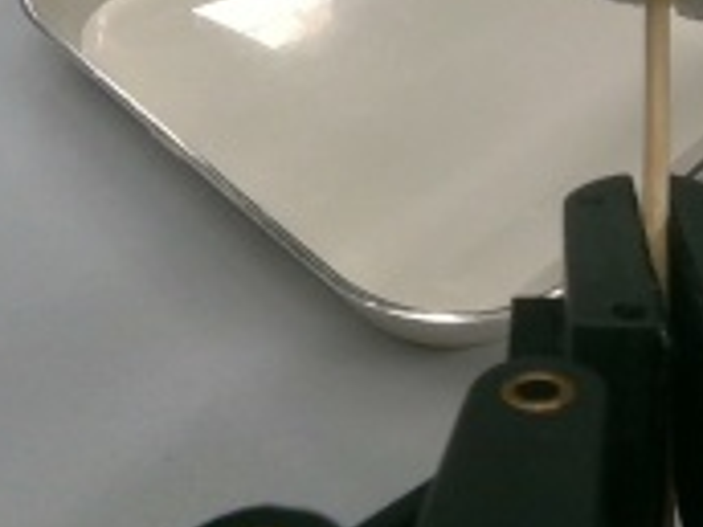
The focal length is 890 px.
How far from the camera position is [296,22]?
227 millimetres

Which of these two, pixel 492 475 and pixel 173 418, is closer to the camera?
pixel 492 475

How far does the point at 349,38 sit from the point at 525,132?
53 millimetres

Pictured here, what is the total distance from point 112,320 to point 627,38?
0.14 metres

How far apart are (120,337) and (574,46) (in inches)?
5.00

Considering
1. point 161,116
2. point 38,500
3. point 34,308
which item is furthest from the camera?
point 161,116

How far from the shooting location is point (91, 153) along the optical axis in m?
0.20

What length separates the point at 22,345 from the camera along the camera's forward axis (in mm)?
173

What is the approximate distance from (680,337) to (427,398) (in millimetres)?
81

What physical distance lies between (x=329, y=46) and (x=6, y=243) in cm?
8.3

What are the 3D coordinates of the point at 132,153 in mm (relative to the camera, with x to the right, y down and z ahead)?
(-45, -24, 202)

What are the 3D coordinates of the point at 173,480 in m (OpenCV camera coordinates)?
(-0.027, 0.034, 0.155)

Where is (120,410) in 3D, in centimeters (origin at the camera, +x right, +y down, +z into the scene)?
(-3.7, 2.4, 16.3)

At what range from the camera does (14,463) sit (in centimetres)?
15.8

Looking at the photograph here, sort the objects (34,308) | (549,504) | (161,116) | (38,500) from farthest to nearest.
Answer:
1. (161,116)
2. (34,308)
3. (38,500)
4. (549,504)

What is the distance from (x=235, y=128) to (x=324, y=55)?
0.03 metres

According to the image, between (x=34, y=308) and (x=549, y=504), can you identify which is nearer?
(x=549, y=504)

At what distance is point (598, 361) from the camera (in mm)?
76

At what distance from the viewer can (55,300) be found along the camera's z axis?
0.18 meters

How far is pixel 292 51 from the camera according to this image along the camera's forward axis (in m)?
0.22

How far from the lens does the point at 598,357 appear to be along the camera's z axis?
0.249 ft

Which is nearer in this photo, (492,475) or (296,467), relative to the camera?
(492,475)

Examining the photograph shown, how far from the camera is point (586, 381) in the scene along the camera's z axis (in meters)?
0.07
